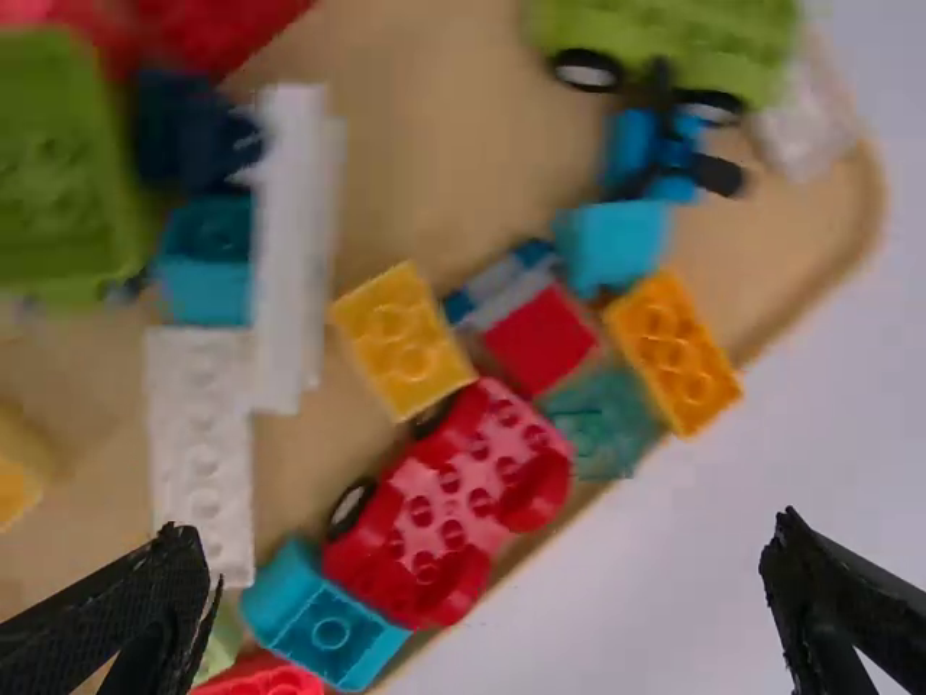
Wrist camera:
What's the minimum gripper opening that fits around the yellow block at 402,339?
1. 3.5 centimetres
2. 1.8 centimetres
1.
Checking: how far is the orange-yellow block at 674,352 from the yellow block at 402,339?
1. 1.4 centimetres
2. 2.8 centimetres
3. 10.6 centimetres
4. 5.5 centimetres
3.
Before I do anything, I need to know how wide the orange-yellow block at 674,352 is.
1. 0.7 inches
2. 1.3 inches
2.
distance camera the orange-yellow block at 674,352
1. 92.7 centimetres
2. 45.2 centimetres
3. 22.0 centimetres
3.
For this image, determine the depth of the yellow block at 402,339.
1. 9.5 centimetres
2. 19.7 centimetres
2.
